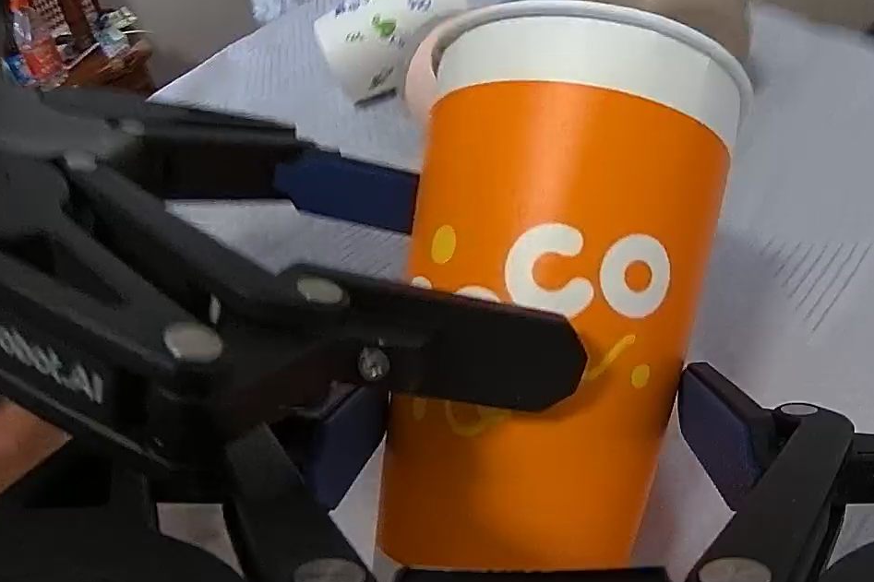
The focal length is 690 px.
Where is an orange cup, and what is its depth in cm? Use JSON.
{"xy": [584, 127], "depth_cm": 12.2}
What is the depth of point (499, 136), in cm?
12.5
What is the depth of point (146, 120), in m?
0.153
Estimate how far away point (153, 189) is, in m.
0.154
